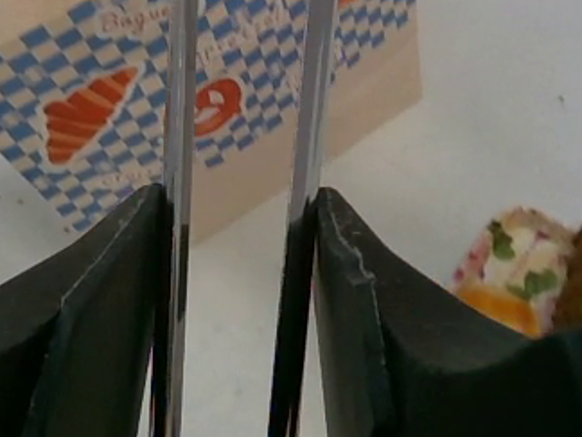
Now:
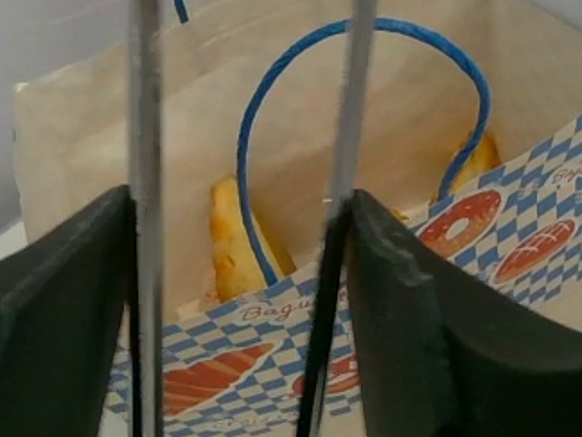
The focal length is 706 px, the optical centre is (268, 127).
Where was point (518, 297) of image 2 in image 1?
[347, 38]
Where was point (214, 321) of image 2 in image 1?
[78, 27]
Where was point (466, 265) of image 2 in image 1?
out of view
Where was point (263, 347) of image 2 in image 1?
[128, 72]
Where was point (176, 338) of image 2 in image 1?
[49, 51]
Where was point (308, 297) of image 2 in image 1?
[156, 6]
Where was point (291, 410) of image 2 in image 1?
[170, 160]
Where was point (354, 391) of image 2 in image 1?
[221, 133]
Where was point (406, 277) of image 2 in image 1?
on the gripper
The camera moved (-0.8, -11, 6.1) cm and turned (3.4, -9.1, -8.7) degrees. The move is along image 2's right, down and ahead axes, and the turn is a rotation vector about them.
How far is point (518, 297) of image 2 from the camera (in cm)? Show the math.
Same point in image 1: (347, 38)
Lens distortion: small
Corrected for the turn = (347, 38) rotated by (-3.4, 9.1, 8.7) degrees = (472, 100)
Shift in y = 100 - 297 = -197 px
Pixels from centre = 100 - 127 = -27 px
Depth = (focal length * move down - pixels from centre * move ahead) / shift = (706 * (-11) - (-27) * 6.1) / (-197) = (-7766 - (-164.7)) / (-197) = -7601.3 / (-197) = 38.6 cm
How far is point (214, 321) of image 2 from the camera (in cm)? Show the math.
Same point in image 1: (78, 27)
Lens distortion: small
Corrected for the turn = (78, 27) rotated by (-3.4, 9.1, 8.7) degrees = (208, 53)
Shift in y = 53 - 321 = -268 px
Pixels from centre = 53 - 127 = -74 px
Depth = (focal length * move down - pixels from centre * move ahead) / shift = (706 * (-11) - (-74) * 6.1) / (-268) = (-7766 - (-451.4)) / (-268) = -7314.6 / (-268) = 27.3 cm
